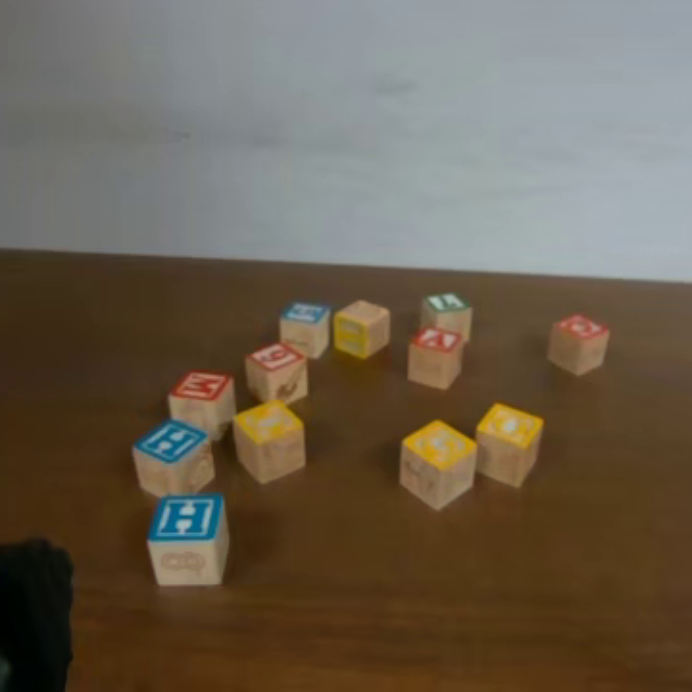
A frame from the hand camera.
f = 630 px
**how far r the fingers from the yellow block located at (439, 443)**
Estimated at 25.2 cm.

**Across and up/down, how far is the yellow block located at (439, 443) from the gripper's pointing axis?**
Move the gripper 3.4 cm right and 12.7 cm down.

